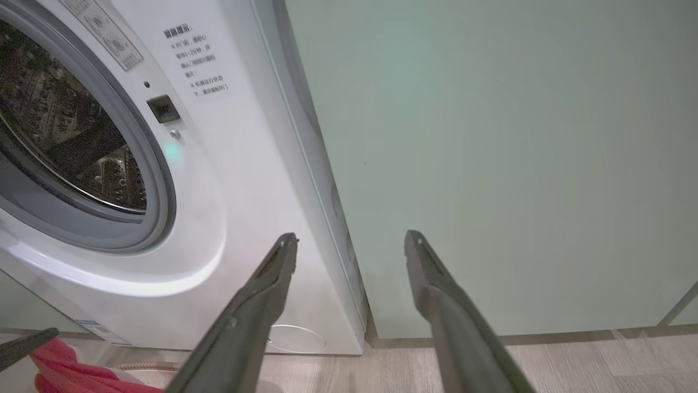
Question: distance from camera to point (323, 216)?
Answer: ~0.285 metres

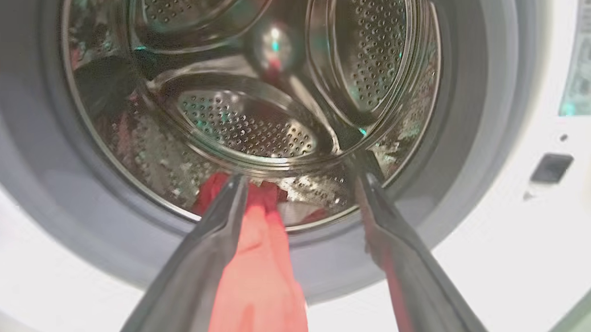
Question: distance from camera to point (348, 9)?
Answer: ~0.445 metres

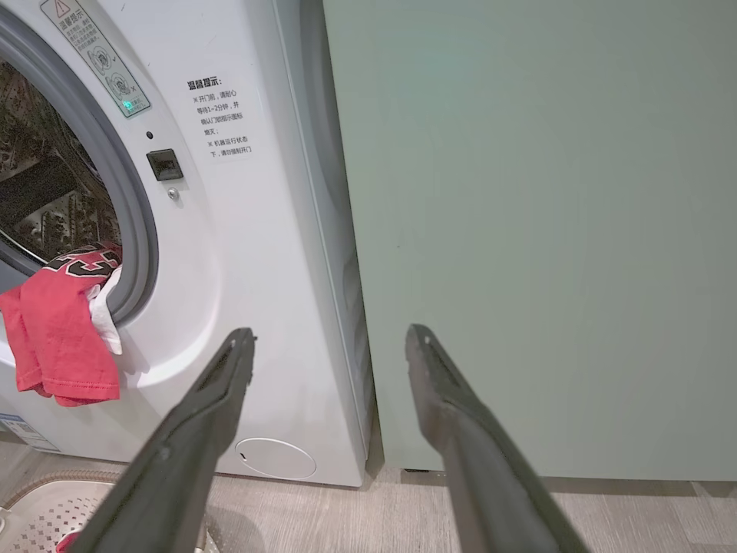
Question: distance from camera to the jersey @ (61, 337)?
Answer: ~0.362 metres

